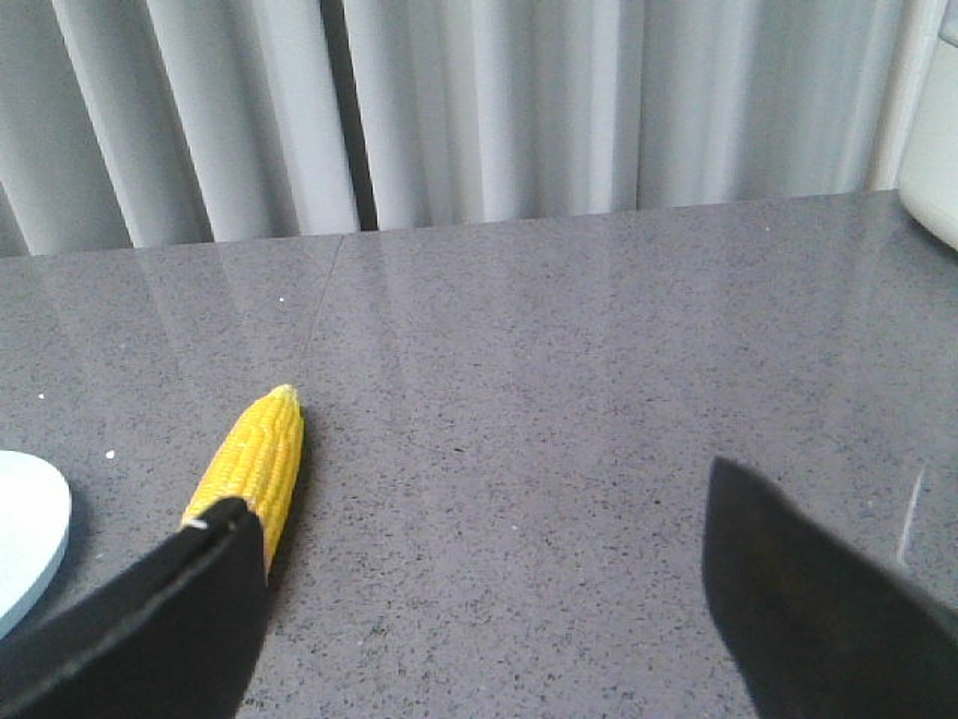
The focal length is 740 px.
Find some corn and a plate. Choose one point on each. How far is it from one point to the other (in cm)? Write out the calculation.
Corn: pixel (255, 468), depth ~ 40.1 cm
Plate: pixel (35, 505), depth ~ 43.5 cm
Offset across the image ~ 14.1 cm
Depth offset = 43.5 - 40.1 = 3.4 cm
Straight-line distance = sqrt(offset across the image**2 + depth offset**2) = sqrt(14.1**2 + 3.4**2) = 14.5 cm
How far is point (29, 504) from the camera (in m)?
0.437
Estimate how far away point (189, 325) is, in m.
0.631
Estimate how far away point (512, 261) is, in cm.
69.3
